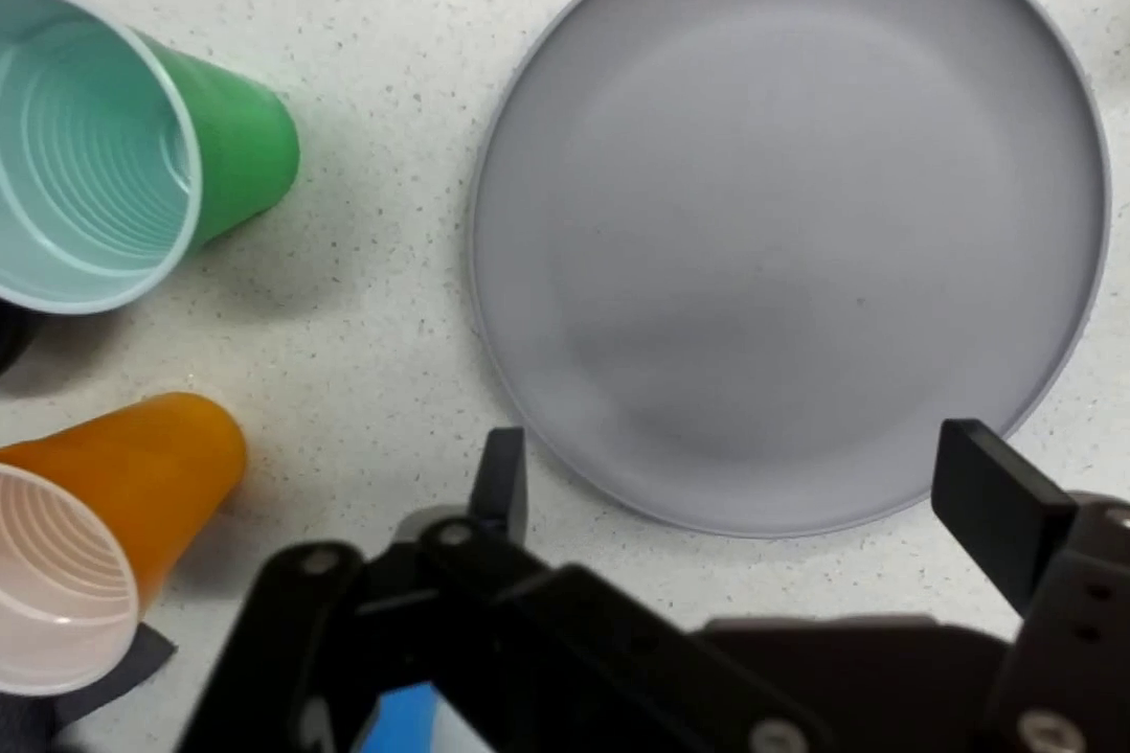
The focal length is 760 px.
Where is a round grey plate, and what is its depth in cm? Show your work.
Position in the image: (790, 263)
Edges: (468, 269), (1103, 269)
Size in the image = 1103 - 468 = 635 px
Real size ~ 26.8 cm
Depth = focal length * real size / size in the image = 760 * 26.8 / 635 = 32.1 cm
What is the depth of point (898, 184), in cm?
32.3
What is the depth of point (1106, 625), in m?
0.08
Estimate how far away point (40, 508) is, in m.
0.32
